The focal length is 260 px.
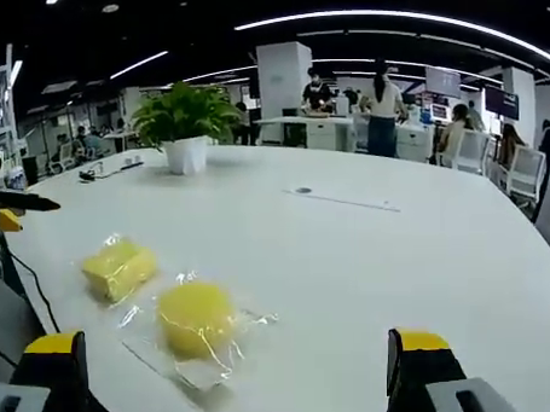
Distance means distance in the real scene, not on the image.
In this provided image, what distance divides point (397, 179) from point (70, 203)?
42.45 inches

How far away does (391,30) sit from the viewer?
3678mm

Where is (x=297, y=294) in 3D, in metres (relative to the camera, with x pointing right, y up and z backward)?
(0.030, -0.108, -0.301)

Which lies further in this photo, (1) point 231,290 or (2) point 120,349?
(1) point 231,290

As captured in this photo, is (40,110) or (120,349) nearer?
(120,349)

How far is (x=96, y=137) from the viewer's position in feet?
15.873

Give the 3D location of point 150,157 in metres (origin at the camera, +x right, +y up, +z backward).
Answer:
(-0.677, 0.278, -1.270)

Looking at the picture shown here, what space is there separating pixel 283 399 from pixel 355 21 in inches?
208.13

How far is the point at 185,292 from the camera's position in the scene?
24.2 centimetres

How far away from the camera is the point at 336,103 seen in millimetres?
5014

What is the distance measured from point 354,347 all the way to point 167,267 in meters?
0.284

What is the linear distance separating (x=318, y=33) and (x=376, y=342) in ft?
18.855

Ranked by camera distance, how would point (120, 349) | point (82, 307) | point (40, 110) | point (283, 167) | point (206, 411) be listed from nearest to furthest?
1. point (206, 411)
2. point (120, 349)
3. point (82, 307)
4. point (283, 167)
5. point (40, 110)

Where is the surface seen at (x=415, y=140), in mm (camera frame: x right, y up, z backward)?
(1715, 798, -2685)

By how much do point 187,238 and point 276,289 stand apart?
0.685ft

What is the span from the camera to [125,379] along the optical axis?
6.77 inches

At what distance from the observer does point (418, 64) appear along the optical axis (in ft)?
15.578

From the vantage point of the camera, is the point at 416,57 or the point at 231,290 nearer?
the point at 231,290

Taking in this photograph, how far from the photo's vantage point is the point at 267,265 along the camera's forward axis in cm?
36.1

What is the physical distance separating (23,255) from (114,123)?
6392 millimetres

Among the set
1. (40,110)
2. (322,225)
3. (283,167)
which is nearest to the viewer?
(322,225)

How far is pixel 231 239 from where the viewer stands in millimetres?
431

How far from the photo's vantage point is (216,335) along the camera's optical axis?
0.704 ft
